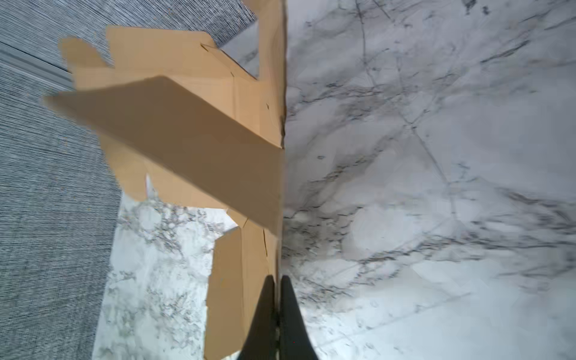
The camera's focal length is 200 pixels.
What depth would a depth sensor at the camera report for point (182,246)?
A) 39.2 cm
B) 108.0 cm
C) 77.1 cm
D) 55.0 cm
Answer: A) 39.2 cm
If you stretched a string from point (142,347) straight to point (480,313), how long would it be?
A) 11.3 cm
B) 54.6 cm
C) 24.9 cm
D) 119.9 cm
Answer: B) 54.6 cm
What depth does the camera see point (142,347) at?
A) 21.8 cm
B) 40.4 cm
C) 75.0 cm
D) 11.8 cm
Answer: B) 40.4 cm
